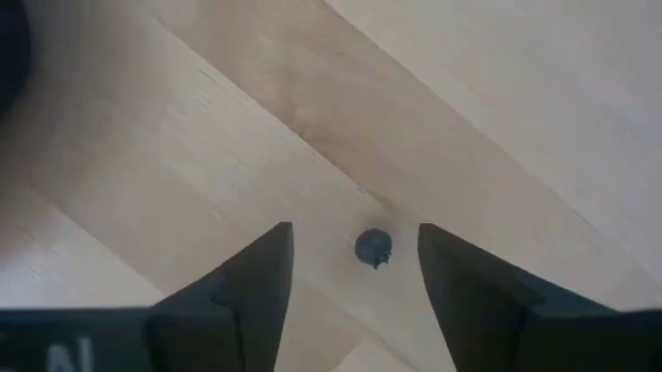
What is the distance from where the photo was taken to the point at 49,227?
0.495ft

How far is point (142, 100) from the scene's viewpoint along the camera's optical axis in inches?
5.57

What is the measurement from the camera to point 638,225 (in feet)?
0.437

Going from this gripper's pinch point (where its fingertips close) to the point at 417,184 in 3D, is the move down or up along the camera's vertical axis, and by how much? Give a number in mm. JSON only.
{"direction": "up", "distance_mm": 20}

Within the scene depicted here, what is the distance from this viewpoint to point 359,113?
13.6 centimetres

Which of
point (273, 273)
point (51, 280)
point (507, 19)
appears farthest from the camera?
point (51, 280)

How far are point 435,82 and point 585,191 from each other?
0.074 metres

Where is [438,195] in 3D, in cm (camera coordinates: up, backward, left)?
(-0.4, -13.7, -4.4)

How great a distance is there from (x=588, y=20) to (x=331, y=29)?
98mm

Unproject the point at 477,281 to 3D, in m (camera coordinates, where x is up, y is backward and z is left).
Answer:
(-0.020, -0.071, -0.031)

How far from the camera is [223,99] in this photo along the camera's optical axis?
13.9 cm

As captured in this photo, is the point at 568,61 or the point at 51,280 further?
the point at 51,280

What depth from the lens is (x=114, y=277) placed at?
15.1 cm

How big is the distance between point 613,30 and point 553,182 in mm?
61

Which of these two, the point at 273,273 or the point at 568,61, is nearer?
the point at 273,273

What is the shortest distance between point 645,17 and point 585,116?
4.0 cm

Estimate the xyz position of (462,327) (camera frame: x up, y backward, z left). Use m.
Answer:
(-0.033, -0.079, -0.031)

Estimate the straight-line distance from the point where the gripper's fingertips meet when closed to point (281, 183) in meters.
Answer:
0.049

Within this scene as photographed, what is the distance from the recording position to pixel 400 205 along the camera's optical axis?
0.455ft

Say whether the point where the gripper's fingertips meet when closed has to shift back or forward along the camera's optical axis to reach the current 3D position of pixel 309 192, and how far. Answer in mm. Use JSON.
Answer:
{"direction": "forward", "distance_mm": 32}

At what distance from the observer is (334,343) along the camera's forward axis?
0.147 meters

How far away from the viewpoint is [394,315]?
14.4cm

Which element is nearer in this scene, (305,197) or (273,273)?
(273,273)

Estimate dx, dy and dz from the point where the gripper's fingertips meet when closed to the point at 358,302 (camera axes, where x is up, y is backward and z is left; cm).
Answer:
(-3.1, -3.5, -0.1)

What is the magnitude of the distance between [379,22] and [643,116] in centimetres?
10.9

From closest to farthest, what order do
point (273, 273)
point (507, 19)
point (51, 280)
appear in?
1. point (273, 273)
2. point (507, 19)
3. point (51, 280)

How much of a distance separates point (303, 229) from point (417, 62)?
0.082m
